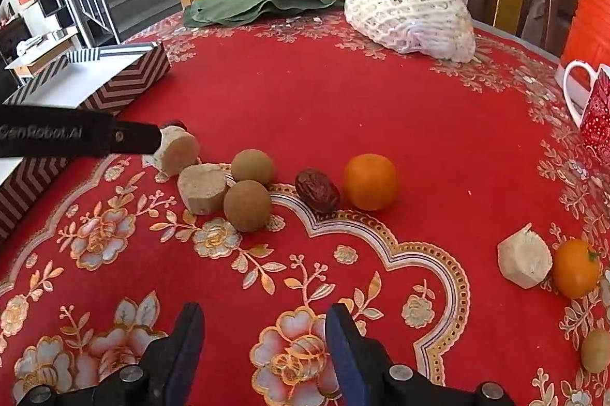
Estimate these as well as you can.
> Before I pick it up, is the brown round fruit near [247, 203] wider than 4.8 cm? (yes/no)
no
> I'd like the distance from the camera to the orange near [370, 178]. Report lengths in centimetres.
Close to 15.8 cm.
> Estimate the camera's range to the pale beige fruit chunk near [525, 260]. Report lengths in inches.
4.9 in, roughly.
